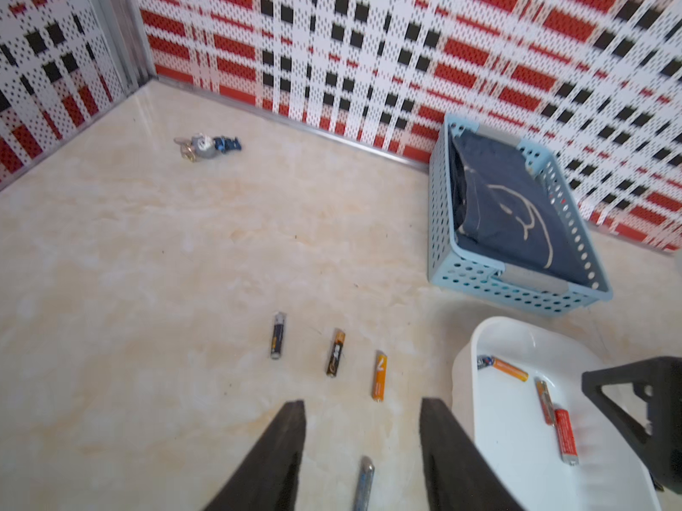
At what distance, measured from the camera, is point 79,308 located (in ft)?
0.96

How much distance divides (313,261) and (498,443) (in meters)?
0.28

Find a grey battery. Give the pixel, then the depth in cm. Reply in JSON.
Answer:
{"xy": [364, 482], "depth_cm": 24.8}

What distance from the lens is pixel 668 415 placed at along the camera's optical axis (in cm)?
15.0

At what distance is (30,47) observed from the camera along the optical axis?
0.39 meters

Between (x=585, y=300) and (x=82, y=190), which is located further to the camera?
(x=82, y=190)

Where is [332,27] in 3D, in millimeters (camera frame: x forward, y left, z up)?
(441, 11, 329)

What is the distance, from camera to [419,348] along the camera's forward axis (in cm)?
33.0

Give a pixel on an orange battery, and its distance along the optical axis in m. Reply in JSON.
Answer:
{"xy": [380, 375], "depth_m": 0.297}

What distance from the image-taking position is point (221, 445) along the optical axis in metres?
0.25

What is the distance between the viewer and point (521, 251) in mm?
324

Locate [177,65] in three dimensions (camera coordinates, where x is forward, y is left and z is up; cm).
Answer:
(53.8, 29.1, 32.0)

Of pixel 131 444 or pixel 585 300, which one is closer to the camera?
pixel 131 444

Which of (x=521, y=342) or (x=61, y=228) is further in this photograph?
(x=61, y=228)

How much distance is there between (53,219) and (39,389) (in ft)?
0.58

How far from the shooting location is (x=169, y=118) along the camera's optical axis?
464mm

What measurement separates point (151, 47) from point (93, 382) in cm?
52.9

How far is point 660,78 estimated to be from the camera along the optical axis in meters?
0.39

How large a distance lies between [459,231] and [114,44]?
59.7 cm
